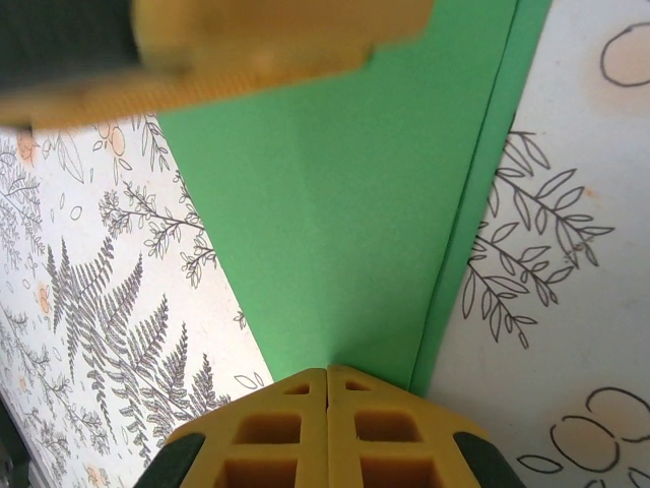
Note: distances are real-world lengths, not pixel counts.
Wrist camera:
The vector from point <284, 218> to point <498, 350> has a length of 0.05 metres.
Measured in 3D, the distance from point <396, 261> to point <351, 81> is 0.04 metres.
Point <351, 81> sits 0.08 metres from the camera.
Between point <396, 261> and point <134, 178>, the one that lies farther from the camera is point <134, 178>.
Taking depth into account, point <130, 389> and point <134, 178> are 0.09 metres apart.
